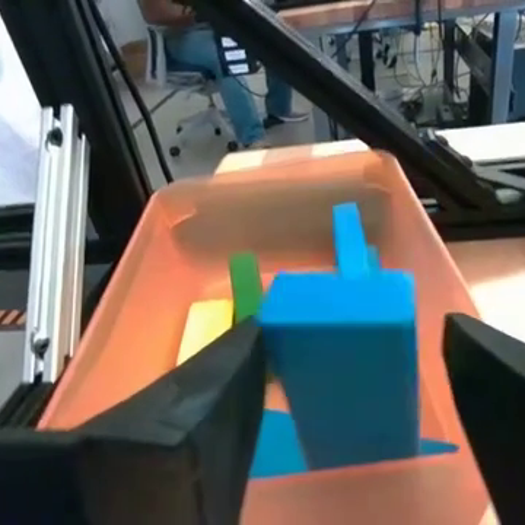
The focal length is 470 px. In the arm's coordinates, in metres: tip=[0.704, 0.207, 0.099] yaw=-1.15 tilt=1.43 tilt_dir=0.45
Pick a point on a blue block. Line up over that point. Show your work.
Blue block: pixel (343, 363)
Spot straight below the gripper: (353, 340)
Offset right in the image ≈ -0.003 m
Offset up in the image ≈ -0.011 m
Image right, in the arm's axes = (cos(yaw), sin(yaw)) = (cos(-1.15), sin(-1.15)) = (0.408, -0.913)
Image up, in the arm's axes = (-sin(yaw), cos(yaw)) = (0.913, 0.408)
Move = offset right * image right + offset up * image up = -0.003 * (0.408, -0.913) + (-0.011) * (0.913, 0.408) = (-0.011, -0.002) m
Target = tip + move = (0.704, 0.207) + (-0.011, -0.002) = (0.693, 0.205) m
Distance to move = sqrt((-0.011)^2 + (-0.002)^2) = 0.011 m
Lined up before moving (within 0.02 m)? 0.011 < 0.02, so yes
